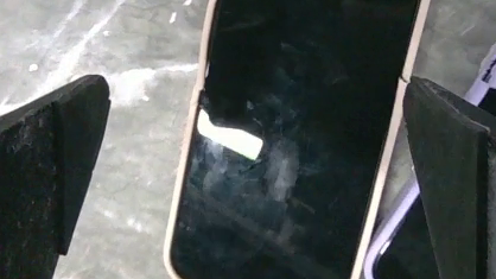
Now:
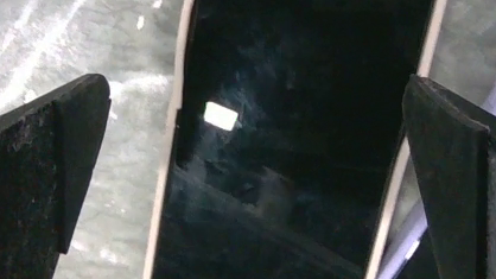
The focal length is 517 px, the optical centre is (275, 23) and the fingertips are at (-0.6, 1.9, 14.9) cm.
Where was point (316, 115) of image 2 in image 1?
[319, 100]
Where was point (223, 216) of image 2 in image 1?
[236, 187]
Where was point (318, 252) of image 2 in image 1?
[318, 221]
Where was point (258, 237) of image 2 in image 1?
[266, 205]
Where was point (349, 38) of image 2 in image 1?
[347, 34]
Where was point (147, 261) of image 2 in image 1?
[168, 231]
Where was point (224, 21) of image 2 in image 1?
[242, 18]
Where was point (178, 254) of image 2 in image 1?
[196, 221]
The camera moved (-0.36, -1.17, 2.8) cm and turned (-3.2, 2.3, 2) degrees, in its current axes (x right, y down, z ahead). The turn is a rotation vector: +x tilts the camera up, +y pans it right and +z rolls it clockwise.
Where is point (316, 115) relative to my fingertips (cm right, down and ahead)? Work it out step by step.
Same point in image 1: (319, 100)
Lens distortion: small
Corrected for the turn = (319, 100) rotated by (3.2, -2.3, -2) degrees = (300, 69)
Shift in y = 69 − 115 = -46 px
Pixels from centre = 69 − 23 = 46 px
Depth = (focal length × move down − pixels from centre × move ahead) ÷ shift = (517 × (-1.17) − 46 × 2.8) ÷ (-46) = (-604.89 − 128.8) ÷ (-46) = -733.69 ÷ (-46) = 15.9 cm
Right of the camera = (x − centre x) × depth ÷ focal length = (316 − 275) × 15.9 ÷ 517 = 1.3 cm
Down from the camera = (y − centre y) × depth ÷ focal length = (115 − 23) × 15.9 ÷ 517 = 2.8 cm
Offset = (right, down, depth) − fingertips = (1.3, 2.8, 15.9) − (-0.6, 1.9, 14.9) = (1.9, 0.9, 1.0) cm
If I closed now, would that point be between the fingertips? maybe
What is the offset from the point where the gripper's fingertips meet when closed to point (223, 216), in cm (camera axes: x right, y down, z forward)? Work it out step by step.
Same point in image 1: (236, 187)
Lens distortion: small
Corrected for the turn = (236, 187) rotated by (3.2, -2.3, -2) degrees = (221, 158)
Shift in y = 158 − 216 = -58 px
Pixels from centre = 158 − 23 = 135 px
Depth = (focal length × move down − pixels from centre × move ahead) ÷ shift = (517 × (-1.17) − 135 × 2.8) ÷ (-58) = (-604.89 − 378) ÷ (-58) = -982.89 ÷ (-58) = 16.9 cm
Right of the camera = (x − centre x) × depth ÷ focal length = (223 − 275) × 16.9 ÷ 517 = -1.7 cm
Down from the camera = (y − centre y) × depth ÷ focal length = (216 − 23) × 16.9 ÷ 517 = 6.3 cm
Offset = (right, down, depth) − fingertips = (-1.7, 6.3, 16.9) − (-0.6, 1.9, 14.9) = (-1.1, 4.4, 2.0) cm
If I closed now, would that point be between the fingertips? no
